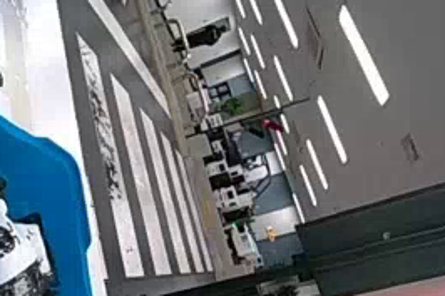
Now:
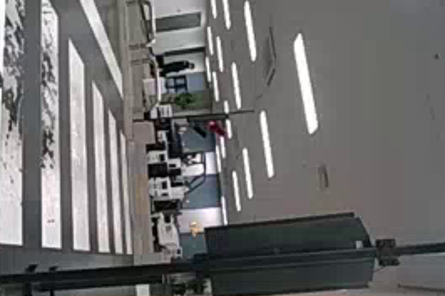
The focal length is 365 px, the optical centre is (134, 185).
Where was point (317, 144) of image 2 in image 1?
[391, 115]
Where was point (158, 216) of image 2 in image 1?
[230, 227]
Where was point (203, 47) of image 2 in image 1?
[238, 50]
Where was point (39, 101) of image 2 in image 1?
[95, 136]
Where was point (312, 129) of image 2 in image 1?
[382, 100]
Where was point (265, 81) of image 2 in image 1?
[314, 64]
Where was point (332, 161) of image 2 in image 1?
[415, 128]
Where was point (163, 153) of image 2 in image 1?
[221, 162]
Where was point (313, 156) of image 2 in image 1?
[391, 128]
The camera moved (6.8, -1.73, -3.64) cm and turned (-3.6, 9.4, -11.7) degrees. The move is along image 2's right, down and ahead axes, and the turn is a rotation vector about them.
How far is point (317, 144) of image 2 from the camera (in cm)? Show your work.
Match in image 1: (391, 115)
Lens distortion: small
Without the rotation = (391, 115) rotated by (3.6, -9.4, 11.7) degrees = (322, 142)
Parallax in x = 322 - 317 = 5 px, too small to triangulate
Estimated depth ≈ 432.9 cm
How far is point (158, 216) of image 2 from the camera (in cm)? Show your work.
Match in image 1: (230, 227)
Lens distortion: small
Without the rotation = (230, 227) rotated by (3.6, -9.4, 11.7) degrees = (160, 215)
Parallax in x = 160 - 158 = 2 px, too small to triangulate
Estimated depth ≈ 942.4 cm
